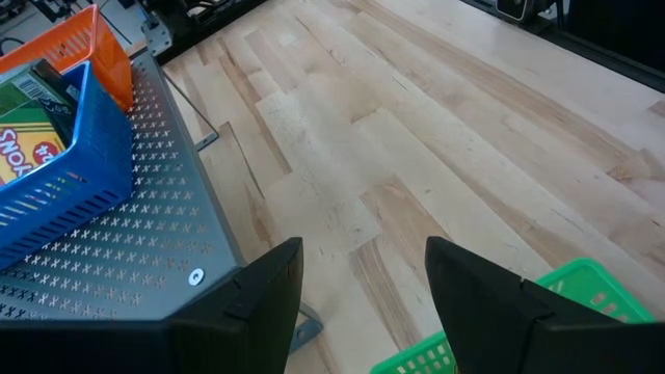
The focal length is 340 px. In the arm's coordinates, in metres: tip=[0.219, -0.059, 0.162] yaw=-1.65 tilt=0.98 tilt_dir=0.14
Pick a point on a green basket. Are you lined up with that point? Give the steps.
Green basket: at (580, 281)
Going straight down, the gripper lands at: (425, 344)
Error right in the picture ≈ 0.100 m
Error up in the picture ≈ 0.023 m
Picture right, in the arm's axes = (cos(yaw), sin(yaw)) = (cos(-1.65), sin(-1.65)) = (-0.079, -0.997)
Picture up, in the arm's axes = (-sin(yaw), cos(yaw)) = (0.997, -0.079)
Move = error right * picture right + error up * picture up = 0.100 * (-0.079, -0.997) + 0.023 * (0.997, -0.079) = (0.015, -0.102) m
Goal = tip + move = (0.219, -0.059) + (0.015, -0.102) = (0.234, -0.161) m
Distance to move = sqrt(0.015^2 + (-0.102)^2) = 0.103 m
Lined up (within 0.02 m)? 0.103 >= 0.02, so no
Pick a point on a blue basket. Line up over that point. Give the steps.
Blue basket: at (70, 190)
Going straight down, the gripper lands at: (425, 344)
Error right in the picture ≈ -0.189 m
Error up in the picture ≈ 0.070 m
Picture right, in the arm's axes = (cos(yaw), sin(yaw)) = (cos(-1.65), sin(-1.65)) = (-0.079, -0.997)
Picture up, in the arm's axes = (-sin(yaw), cos(yaw)) = (0.997, -0.079)
Move = error right * picture right + error up * picture up = -0.189 * (-0.079, -0.997) + 0.070 * (0.997, -0.079) = (0.085, 0.183) m
Goal = tip + move = (0.219, -0.059) + (0.085, 0.183) = (0.304, 0.124) m
Distance to move = sqrt(0.085^2 + 0.183^2) = 0.202 m
Lined up to begin with (within 0.02 m)? 0.202 >= 0.02, so no
